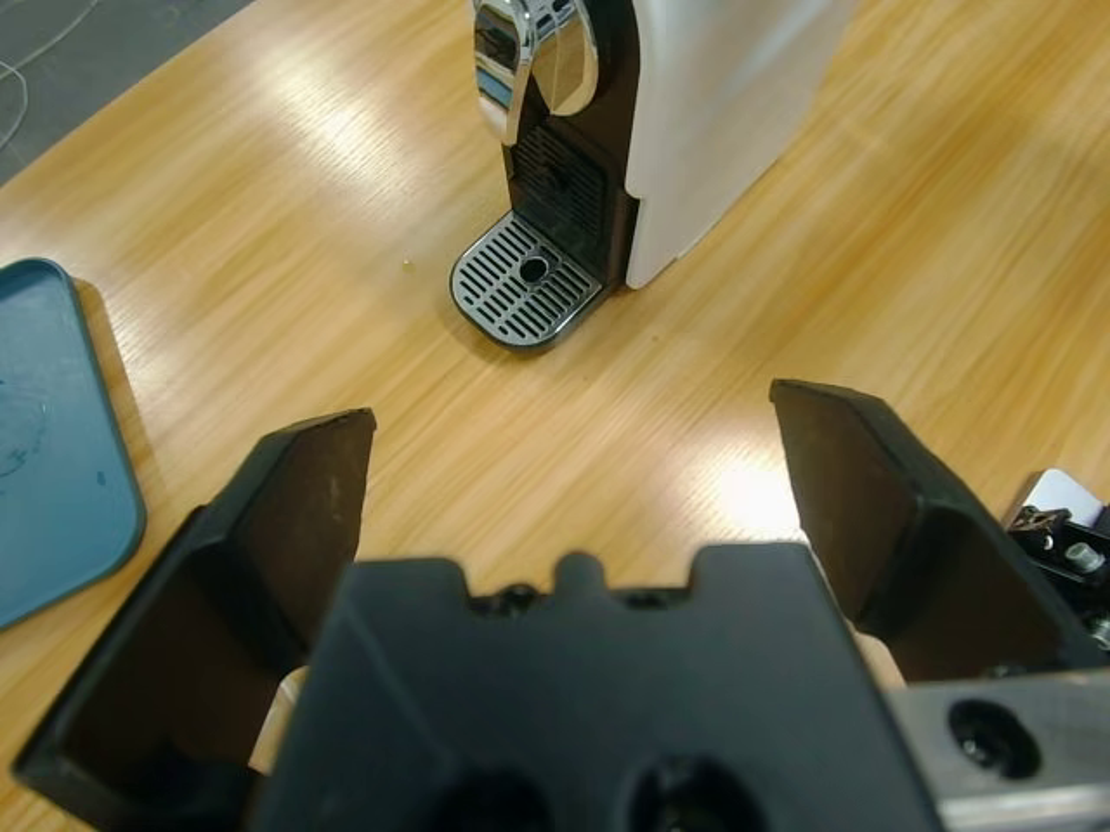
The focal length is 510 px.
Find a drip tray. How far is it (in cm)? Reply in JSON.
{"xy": [517, 290], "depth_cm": 33.0}
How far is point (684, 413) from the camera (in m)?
0.338
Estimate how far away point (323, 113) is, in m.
0.391
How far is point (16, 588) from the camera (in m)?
0.302
